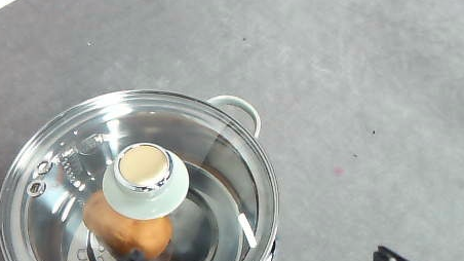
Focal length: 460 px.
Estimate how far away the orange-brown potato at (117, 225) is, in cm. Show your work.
Physical span: about 8.8 cm
Edges: (83, 212), (166, 245)
Span in the image = sqrt((166 - 83)^2 + (245 - 212)^2) = 89 px
Depth = focal length * physical span / span in the image = 460 * 8.8 / 89 = 45.5 cm
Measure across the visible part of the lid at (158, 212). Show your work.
Physical span: about 24.2 cm
Edges: (10, 169), (270, 246)
Span in the image = sqrt((270 - 10)^2 + (246 - 169)^2) = 271 px
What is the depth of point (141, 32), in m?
0.70
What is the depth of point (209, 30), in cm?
72.2
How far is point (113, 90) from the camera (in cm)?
64.4
